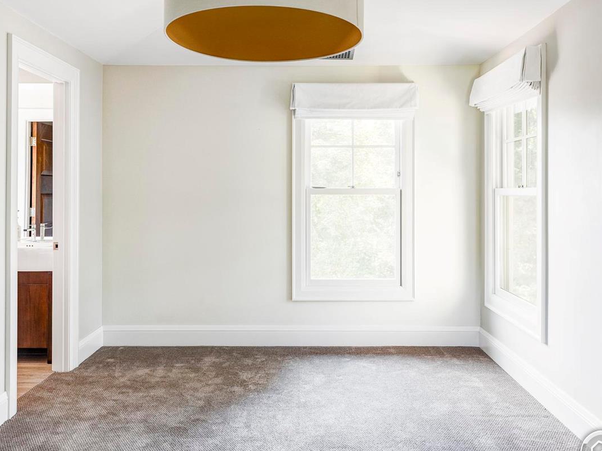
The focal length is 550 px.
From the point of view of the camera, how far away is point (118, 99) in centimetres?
446

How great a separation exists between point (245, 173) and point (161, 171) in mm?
691

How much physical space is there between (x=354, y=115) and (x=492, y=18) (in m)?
1.37

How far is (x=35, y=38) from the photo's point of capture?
3.29 m

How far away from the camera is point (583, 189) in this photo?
2838 millimetres

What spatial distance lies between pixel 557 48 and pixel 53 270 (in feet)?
11.8

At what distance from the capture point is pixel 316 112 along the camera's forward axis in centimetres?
439

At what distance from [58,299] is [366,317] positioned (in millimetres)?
2352

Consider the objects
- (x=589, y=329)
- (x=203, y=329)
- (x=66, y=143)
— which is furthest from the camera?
(x=203, y=329)

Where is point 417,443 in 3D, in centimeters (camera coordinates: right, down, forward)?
(59, 110, 285)

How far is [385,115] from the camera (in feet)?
14.4

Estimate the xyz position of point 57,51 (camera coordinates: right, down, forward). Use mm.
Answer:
(-1632, -1166, 3590)

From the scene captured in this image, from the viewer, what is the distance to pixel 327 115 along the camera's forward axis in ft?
14.4

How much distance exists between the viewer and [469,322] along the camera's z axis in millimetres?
4559

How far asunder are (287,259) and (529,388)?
199 cm

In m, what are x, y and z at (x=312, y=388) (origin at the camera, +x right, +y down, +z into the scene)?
(0.07, 1.05, 3.64)

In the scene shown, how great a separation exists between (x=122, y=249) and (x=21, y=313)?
861 mm

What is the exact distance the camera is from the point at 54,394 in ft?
11.6

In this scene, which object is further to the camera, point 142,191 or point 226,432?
point 142,191

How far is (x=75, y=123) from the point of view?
393 centimetres

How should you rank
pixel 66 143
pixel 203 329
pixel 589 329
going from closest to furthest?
pixel 589 329 → pixel 66 143 → pixel 203 329

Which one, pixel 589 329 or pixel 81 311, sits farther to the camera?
pixel 81 311

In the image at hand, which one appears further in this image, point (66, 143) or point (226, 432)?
point (66, 143)
